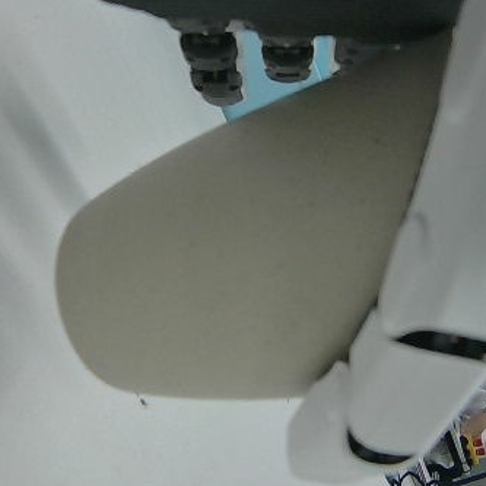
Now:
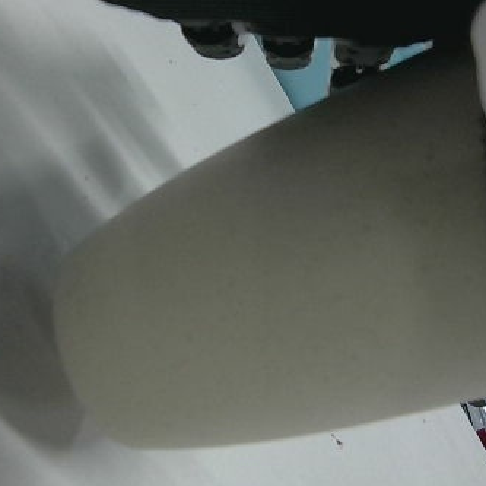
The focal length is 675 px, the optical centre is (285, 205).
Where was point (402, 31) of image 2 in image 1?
on the gripper
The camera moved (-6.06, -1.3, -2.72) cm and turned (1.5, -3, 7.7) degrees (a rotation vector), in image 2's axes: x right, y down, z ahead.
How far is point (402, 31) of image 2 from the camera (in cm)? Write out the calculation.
In image 1: it moves with the camera, so can't triangulate
Depth by eye ≈ 10.6 cm
